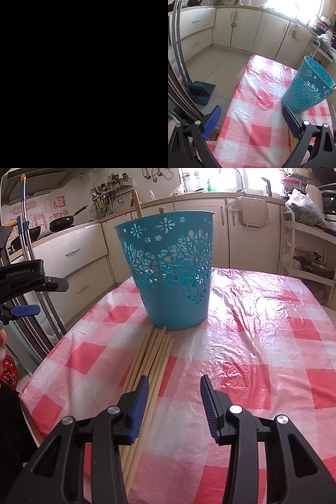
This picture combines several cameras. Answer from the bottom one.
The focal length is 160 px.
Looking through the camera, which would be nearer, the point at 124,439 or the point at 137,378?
the point at 124,439

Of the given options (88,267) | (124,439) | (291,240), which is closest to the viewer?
(124,439)

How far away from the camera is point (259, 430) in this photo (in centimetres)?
6.1

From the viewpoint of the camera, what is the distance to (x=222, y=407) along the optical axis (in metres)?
0.080

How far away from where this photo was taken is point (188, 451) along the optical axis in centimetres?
10.5

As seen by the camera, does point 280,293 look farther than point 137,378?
Yes

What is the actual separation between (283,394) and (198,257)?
178 mm

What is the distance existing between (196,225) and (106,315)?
23.7 centimetres

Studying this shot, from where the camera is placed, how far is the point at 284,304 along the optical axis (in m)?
0.242

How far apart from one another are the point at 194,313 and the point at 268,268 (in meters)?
1.050

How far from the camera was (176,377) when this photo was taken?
17.0 centimetres

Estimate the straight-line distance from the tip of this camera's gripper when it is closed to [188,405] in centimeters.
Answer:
3.1

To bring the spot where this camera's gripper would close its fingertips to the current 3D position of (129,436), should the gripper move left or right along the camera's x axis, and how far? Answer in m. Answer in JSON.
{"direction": "left", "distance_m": 0.026}

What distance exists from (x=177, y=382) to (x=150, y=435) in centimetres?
6.4

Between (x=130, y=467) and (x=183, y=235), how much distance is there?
22.4 cm

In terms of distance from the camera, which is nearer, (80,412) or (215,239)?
(80,412)

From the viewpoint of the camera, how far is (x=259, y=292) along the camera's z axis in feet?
0.938

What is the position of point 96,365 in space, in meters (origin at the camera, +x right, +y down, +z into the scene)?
(-0.099, 0.040, 0.201)

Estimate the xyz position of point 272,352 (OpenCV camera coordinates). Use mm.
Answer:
(131, 19, 169)

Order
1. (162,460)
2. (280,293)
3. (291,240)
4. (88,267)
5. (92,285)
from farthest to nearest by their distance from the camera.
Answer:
(92,285) → (88,267) → (291,240) → (280,293) → (162,460)

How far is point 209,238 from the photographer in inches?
6.43

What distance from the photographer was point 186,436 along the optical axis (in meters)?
0.117

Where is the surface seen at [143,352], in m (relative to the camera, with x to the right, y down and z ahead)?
(-0.032, 0.022, 0.206)

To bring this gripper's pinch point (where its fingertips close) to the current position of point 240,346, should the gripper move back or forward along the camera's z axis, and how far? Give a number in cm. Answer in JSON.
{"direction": "forward", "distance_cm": 5.9}

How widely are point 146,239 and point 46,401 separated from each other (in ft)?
0.776

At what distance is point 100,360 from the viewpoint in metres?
0.208

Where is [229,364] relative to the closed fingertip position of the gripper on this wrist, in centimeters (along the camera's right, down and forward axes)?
(6.3, -0.9, 4.2)
